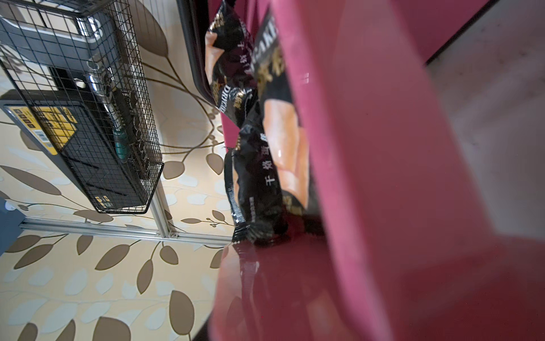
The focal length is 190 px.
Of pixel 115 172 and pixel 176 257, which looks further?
pixel 176 257

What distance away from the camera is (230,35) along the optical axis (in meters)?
0.12

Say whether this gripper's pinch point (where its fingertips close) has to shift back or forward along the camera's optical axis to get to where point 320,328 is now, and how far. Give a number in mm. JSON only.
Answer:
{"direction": "back", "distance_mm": 35}

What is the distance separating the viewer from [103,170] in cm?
33.4

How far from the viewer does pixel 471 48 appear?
0.12 meters

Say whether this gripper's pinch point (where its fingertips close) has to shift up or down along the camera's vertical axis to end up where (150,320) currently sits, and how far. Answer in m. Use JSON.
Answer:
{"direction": "down", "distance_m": 0.460}

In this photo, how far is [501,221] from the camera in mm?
96

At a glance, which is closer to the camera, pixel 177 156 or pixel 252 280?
pixel 252 280

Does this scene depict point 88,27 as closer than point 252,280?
No

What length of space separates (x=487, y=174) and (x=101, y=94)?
1.255 ft

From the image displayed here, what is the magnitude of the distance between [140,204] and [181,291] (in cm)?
51.2

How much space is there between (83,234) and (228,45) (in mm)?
1100

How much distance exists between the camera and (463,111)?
11.8 centimetres

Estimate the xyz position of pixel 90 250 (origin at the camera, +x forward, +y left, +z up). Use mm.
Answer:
(778, 758, -318)

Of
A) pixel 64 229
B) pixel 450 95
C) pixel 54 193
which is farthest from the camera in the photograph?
pixel 64 229

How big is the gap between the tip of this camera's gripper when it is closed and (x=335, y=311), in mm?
37

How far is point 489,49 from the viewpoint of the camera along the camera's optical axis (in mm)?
107

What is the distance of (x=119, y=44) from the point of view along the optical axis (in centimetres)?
28.5

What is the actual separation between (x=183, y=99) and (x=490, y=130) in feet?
1.55

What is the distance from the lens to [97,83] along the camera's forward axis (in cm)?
23.7

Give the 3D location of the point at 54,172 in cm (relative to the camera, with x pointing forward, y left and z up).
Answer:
(60.3, 70.3, -1.6)

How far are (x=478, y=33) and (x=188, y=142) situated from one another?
0.53m

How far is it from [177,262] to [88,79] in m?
0.78

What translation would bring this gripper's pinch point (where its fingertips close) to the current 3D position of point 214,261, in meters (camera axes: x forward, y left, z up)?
(0.757, 0.278, -0.344)

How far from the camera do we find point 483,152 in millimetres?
107

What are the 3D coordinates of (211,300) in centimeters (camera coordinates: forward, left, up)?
(75.5, 25.8, -49.3)

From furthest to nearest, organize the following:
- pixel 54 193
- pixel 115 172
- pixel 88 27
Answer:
1. pixel 54 193
2. pixel 115 172
3. pixel 88 27
